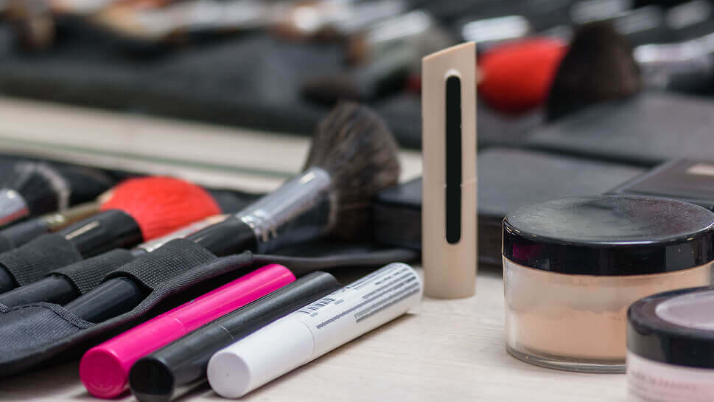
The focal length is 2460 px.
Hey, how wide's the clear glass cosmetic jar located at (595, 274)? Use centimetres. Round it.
8

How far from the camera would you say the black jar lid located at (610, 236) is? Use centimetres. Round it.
81

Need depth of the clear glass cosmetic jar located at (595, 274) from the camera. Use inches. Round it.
32

